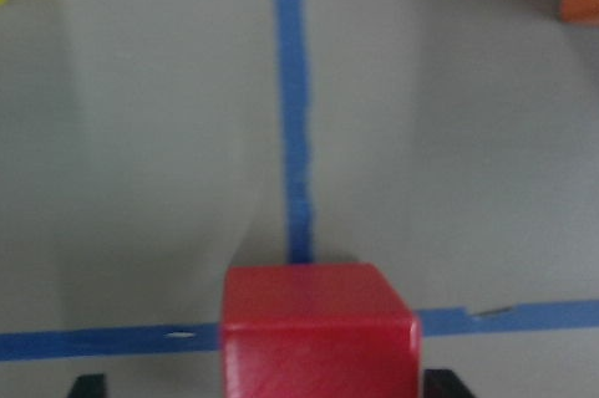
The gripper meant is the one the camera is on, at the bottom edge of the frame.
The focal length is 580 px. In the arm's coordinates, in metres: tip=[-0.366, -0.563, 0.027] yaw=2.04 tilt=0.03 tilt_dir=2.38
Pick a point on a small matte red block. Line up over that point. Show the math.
Small matte red block: pixel (321, 340)
Where the gripper would land: (261, 390)
Gap right in the picture ≈ 0.014 m
Gap up in the picture ≈ 0.020 m
Picture right, in the arm's axes = (cos(yaw), sin(yaw)) = (cos(2.04), sin(2.04)) = (-0.452, 0.892)
Picture up, in the arm's axes = (-sin(yaw), cos(yaw)) = (-0.892, -0.452)
Move = gap right × picture right + gap up × picture up = 0.014 × (-0.452, 0.892) + 0.020 × (-0.892, -0.452) = (-0.024, 0.003) m
Goal = tip + move = (-0.366, -0.563) + (-0.024, 0.003) = (-0.390, -0.560) m
Distance to move = √((-0.024)² + 0.003²) = 0.024 m
Lined up already (within 0.02 m)? 0.024 ≥ 0.02, so no
